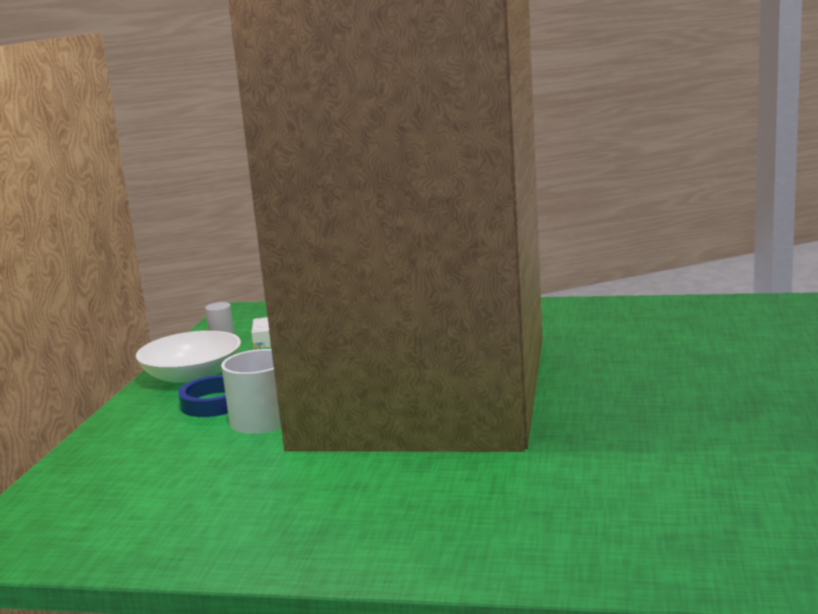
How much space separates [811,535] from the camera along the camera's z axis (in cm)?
102.4

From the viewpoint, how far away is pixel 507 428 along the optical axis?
124.1cm

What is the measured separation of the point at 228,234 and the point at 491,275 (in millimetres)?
3083

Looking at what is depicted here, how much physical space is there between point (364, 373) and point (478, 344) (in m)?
0.14

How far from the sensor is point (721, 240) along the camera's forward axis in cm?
502.3

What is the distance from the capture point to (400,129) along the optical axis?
3.776ft

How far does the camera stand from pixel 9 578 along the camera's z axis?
3.489 ft

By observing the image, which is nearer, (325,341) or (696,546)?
(696,546)

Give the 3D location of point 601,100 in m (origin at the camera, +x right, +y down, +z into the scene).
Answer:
(0.841, -0.904, 4.595)

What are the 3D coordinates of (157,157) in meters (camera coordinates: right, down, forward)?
(-0.952, -0.567, 3.976)

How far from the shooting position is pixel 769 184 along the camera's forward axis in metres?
3.84

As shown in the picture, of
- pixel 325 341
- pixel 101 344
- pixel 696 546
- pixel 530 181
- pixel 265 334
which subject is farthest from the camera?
pixel 101 344

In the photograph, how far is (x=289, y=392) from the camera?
50.17 inches

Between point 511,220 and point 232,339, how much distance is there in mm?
613

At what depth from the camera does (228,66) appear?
3.98 m

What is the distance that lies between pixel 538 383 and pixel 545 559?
0.45 m

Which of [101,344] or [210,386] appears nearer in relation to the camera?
[210,386]
